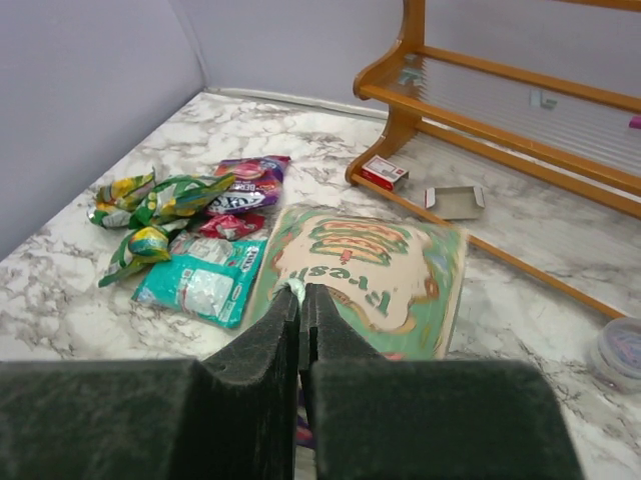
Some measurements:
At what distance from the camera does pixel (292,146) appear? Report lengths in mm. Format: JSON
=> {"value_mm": 749}
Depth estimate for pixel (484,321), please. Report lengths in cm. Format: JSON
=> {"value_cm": 46.8}
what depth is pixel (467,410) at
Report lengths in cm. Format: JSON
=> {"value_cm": 3.1}
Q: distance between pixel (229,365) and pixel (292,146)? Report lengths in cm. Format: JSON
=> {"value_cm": 70.7}
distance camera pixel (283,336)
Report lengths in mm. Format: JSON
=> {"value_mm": 93}
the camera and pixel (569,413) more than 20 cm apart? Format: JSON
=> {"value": true}
